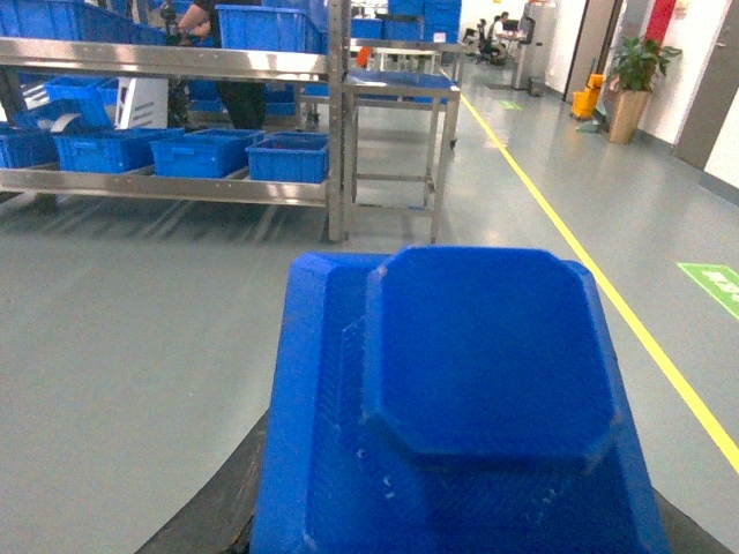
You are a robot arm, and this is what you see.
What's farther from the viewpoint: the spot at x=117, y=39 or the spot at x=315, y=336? spot at x=117, y=39
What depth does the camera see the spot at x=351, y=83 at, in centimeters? 211.5
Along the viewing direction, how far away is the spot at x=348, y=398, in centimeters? 6.5
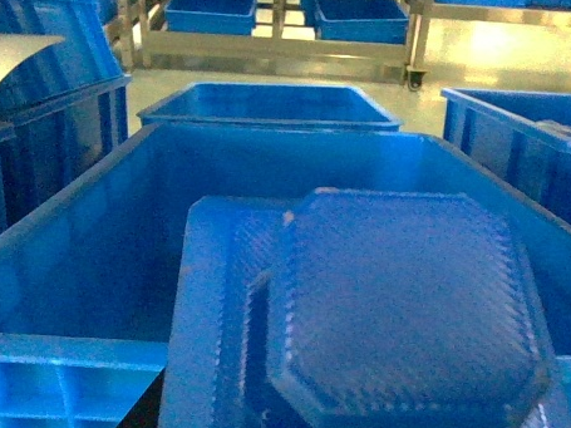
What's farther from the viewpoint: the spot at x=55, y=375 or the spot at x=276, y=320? spot at x=55, y=375
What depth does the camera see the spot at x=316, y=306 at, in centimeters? 6.6
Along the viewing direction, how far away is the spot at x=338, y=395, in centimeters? 6.2
